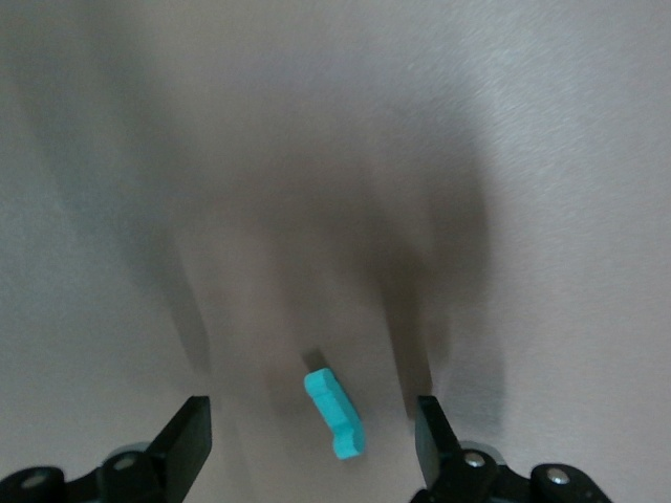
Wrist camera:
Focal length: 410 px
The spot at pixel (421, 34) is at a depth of 12.0 centimeters.
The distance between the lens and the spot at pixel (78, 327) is 16.9 centimeters.
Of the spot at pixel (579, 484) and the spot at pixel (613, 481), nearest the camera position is the spot at pixel (579, 484).
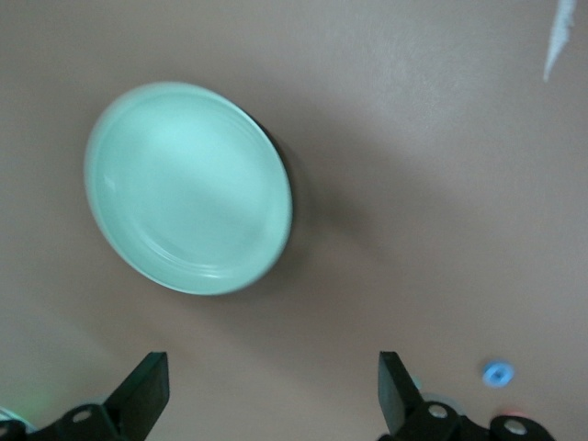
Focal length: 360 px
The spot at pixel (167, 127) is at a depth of 32.9 centimeters.
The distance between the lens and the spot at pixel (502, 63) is 27.0 centimeters.
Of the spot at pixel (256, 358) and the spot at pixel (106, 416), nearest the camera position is the spot at pixel (106, 416).
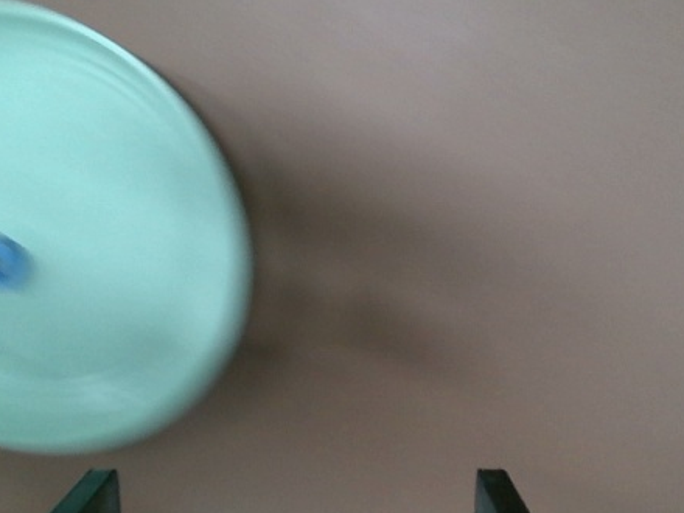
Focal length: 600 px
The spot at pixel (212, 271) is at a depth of 27.5 centimeters.
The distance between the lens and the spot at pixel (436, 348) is 29.2 centimeters.
